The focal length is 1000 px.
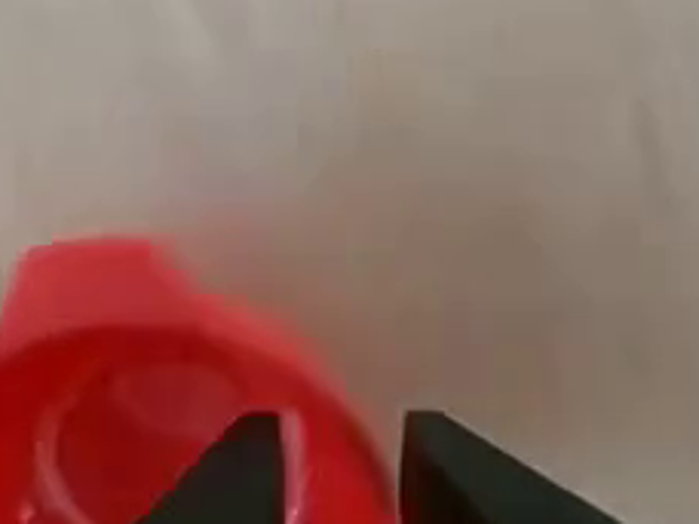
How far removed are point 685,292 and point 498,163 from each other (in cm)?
2.7

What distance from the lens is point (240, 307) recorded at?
0.123m

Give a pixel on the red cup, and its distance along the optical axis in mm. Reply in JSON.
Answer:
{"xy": [72, 491], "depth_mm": 114}

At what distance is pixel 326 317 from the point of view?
0.124 m

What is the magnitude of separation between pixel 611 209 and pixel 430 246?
0.022 m

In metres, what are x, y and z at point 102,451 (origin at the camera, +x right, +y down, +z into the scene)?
(-0.029, 0.023, 0.115)

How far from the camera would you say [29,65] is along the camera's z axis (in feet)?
0.401

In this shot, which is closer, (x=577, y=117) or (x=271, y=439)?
(x=271, y=439)

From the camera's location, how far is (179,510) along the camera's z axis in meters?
0.081

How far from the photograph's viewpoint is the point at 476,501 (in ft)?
0.281

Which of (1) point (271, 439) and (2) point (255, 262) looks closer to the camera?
(1) point (271, 439)

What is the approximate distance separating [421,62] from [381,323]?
3.2cm

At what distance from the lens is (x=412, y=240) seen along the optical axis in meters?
0.124

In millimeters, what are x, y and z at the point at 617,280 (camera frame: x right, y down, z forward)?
(32, 2, 124)

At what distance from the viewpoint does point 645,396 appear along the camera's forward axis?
0.125m

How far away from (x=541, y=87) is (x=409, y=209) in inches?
0.83

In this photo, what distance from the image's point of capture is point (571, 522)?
0.082m
